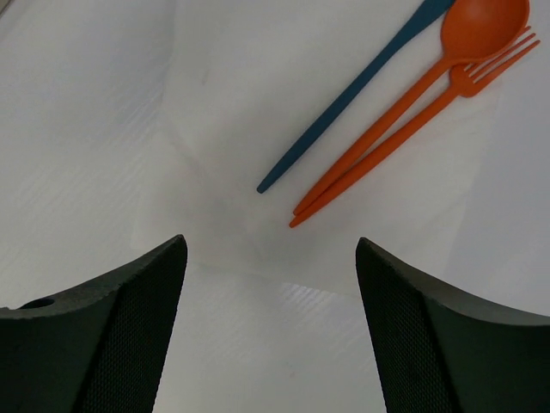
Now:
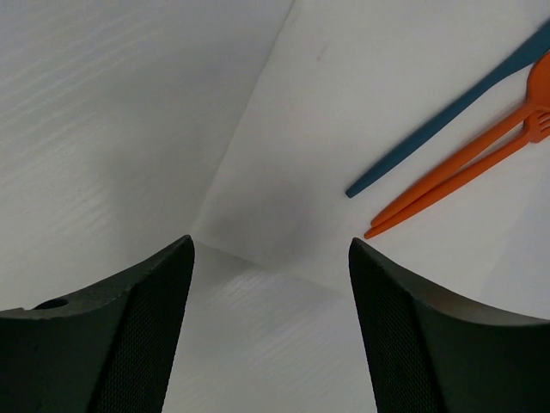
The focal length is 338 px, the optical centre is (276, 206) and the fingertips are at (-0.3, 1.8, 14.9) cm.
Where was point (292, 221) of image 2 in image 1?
[215, 223]
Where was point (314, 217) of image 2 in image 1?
[234, 216]
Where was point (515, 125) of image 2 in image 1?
[431, 83]
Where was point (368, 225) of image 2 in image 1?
[291, 215]
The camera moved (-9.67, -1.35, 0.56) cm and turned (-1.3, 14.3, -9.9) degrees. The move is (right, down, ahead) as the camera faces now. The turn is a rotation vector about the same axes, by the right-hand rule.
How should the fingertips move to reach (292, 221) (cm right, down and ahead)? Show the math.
Same point in image 1: (215, 223)
Lens distortion: small
Corrected for the turn = (215, 223) rotated by (1.3, -14.3, 9.9) degrees = (121, 197)
Parallax in x = 121 - 292 = -171 px
Pixels from centre = 121 - 276 = -155 px
Depth = (focal length · move right - pixels from centre · move ahead) / parallax = (338 · (-9.67) - (-155) · 0.56) / (-171) = (-3268.46 - (-86.8)) / (-171) = -3181.66 / (-171) = 18.6 cm
Right of the camera = (x - centre x) · depth / focal length = (292 - 276) · 18.6 / 338 = 0.9 cm
Down from the camera = (y - centre y) · depth / focal length = (221 - 206) · 18.6 / 338 = 0.8 cm
Offset = (right, down, depth) - fingertips = (0.9, 0.8, 18.6) - (-0.3, 1.8, 14.9) = (1.2, -1.0, 3.7) cm
Between the fingers? no
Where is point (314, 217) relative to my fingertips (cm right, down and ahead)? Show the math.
Same point in image 1: (234, 216)
Lens distortion: small
Corrected for the turn = (234, 216) rotated by (1.3, -14.3, 9.9) degrees = (144, 193)
Parallax in x = 144 - 314 = -170 px
Pixels from centre = 144 - 276 = -132 px
Depth = (focal length · move right - pixels from centre · move ahead) / parallax = (338 · (-9.67) - (-132) · 0.56) / (-170) = (-3268.46 - (-73.92)) / (-170) = -3194.54 / (-170) = 18.8 cm
Right of the camera = (x - centre x) · depth / focal length = (314 - 276) · 18.8 / 338 = 2.1 cm
Down from the camera = (y - centre y) · depth / focal length = (217 - 206) · 18.8 / 338 = 0.6 cm
Offset = (right, down, depth) - fingertips = (2.1, 0.6, 18.8) - (-0.3, 1.8, 14.9) = (2.4, -1.2, 3.9) cm
Between the fingers? no
